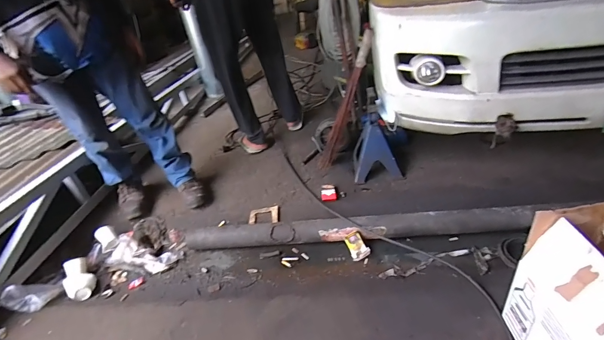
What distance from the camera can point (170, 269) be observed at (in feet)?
4.37

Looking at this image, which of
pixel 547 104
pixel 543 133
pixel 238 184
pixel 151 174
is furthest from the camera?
pixel 151 174

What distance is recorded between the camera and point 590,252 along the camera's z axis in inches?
24.79

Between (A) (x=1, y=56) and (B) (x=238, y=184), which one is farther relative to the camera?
(B) (x=238, y=184)

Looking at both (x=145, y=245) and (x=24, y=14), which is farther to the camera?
(x=145, y=245)

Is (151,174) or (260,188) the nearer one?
(260,188)

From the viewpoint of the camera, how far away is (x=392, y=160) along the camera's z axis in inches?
58.44

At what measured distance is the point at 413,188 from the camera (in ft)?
5.40

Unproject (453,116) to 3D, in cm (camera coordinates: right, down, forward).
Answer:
(57.9, -20.5, 124.8)

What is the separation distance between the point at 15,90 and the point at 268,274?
1051 millimetres

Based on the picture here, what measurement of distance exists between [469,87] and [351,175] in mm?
633

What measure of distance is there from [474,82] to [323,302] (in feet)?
2.99

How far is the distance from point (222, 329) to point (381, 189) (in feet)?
2.81

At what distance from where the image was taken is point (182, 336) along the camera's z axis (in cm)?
101.9

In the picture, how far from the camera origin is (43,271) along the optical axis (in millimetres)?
1390

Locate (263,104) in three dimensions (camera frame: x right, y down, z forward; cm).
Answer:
(-28.3, -49.0, 249.0)

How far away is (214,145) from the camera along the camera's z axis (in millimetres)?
2068

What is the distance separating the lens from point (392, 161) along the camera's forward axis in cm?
148.5

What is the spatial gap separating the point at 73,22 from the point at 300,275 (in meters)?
1.20

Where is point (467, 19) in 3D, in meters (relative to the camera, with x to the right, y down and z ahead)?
(0.549, -0.496, 1.079)

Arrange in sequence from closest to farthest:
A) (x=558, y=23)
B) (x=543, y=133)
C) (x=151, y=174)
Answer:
1. (x=558, y=23)
2. (x=543, y=133)
3. (x=151, y=174)

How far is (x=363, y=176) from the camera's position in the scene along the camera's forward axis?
153.9 centimetres

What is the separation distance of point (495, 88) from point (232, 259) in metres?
1.17
